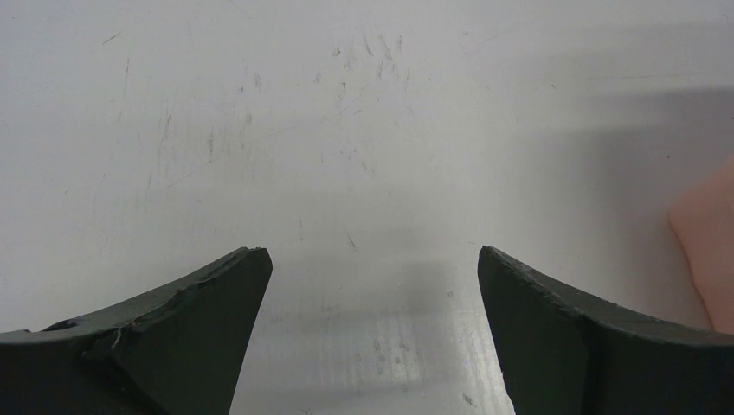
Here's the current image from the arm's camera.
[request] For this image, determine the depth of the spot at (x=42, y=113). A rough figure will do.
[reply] Approximately 22 centimetres
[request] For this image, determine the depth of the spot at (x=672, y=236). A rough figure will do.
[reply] Approximately 20 centimetres
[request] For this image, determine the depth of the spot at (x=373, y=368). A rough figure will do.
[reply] Approximately 18 centimetres
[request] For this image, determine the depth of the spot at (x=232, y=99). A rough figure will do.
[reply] Approximately 22 centimetres
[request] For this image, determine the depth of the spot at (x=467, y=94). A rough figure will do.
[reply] Approximately 23 centimetres
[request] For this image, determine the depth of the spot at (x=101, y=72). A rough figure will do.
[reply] Approximately 23 centimetres
